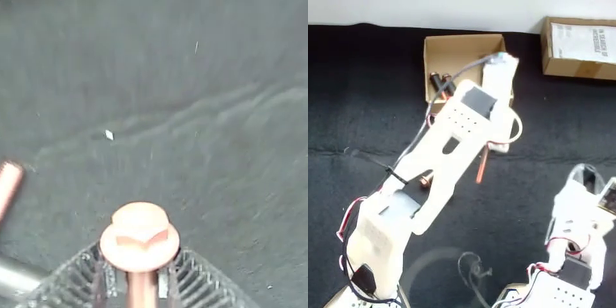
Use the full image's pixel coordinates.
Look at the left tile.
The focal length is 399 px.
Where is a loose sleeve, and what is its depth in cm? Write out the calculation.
Pixel: (14, 274)
Endpoints: (8, 298), (20, 262)
Span in the image = sqrt((20 - 8)^2 + (298 - 262)^2) = 38 px
True span: about 1.8 cm
Depth = focal length * true span / span in the image = 399 * 1.8 / 38 = 18.9 cm
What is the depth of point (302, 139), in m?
0.21
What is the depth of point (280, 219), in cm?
21.7
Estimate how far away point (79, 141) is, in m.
0.19
